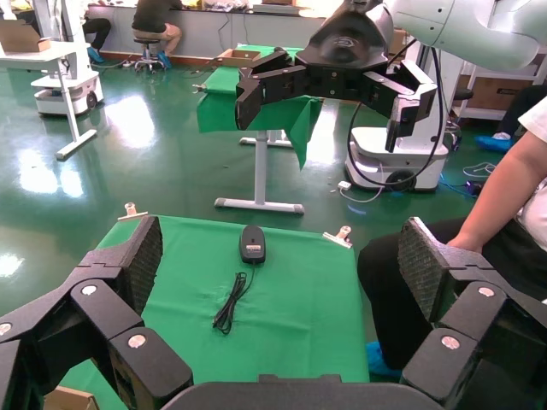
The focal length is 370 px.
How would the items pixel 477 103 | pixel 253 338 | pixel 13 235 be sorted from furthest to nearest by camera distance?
1. pixel 477 103
2. pixel 13 235
3. pixel 253 338

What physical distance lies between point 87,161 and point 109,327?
297.8 cm

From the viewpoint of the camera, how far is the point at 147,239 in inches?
5.41

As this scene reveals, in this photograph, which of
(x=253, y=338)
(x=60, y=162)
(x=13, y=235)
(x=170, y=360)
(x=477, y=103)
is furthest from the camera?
(x=477, y=103)

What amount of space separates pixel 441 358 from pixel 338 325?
2.239 ft

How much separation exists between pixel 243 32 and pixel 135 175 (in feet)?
10.948

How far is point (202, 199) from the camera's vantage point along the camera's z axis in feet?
8.033

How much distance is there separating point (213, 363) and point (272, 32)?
512.7cm

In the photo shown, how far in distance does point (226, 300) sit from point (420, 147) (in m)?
2.241

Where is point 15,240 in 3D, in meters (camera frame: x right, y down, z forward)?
(-1.400, 0.193, 1.944)

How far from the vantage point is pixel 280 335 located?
0.697m

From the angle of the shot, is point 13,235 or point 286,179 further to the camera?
point 286,179

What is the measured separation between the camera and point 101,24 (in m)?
5.013

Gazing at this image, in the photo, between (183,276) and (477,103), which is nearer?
(183,276)

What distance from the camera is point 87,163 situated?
2702 mm

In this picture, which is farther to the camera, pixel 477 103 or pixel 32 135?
pixel 477 103

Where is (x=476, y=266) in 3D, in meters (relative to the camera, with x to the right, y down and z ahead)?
(0.066, 0.020, 0.123)

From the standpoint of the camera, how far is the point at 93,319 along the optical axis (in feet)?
0.298

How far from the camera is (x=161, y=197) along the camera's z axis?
7.924ft

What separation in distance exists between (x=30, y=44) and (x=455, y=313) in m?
3.224

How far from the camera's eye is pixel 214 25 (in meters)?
5.086

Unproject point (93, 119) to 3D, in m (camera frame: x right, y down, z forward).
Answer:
(-1.675, -0.798, 3.384)

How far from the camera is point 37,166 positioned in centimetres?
260.6
